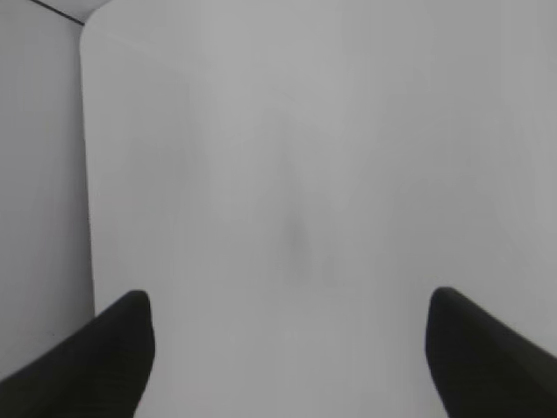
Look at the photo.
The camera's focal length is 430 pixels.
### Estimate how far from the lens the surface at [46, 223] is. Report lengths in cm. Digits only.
38.5

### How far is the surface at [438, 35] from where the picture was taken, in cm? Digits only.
25.6

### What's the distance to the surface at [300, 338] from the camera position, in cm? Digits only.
29.1

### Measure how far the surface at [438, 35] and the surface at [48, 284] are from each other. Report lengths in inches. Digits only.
14.5

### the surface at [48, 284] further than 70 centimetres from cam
No

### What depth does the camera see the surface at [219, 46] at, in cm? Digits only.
34.4

